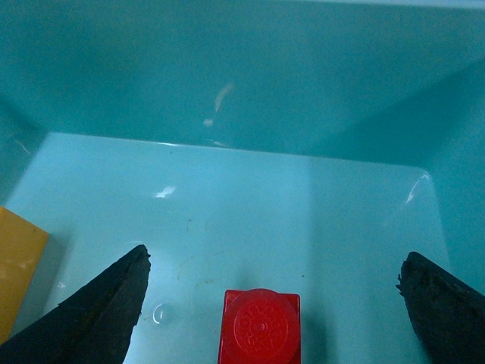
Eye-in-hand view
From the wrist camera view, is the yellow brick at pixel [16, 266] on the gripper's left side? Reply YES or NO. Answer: YES.
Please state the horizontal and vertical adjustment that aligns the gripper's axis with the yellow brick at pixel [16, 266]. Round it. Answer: 13 centimetres to the left and 4 centimetres down.
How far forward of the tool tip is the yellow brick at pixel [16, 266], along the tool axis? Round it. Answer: 3 centimetres.
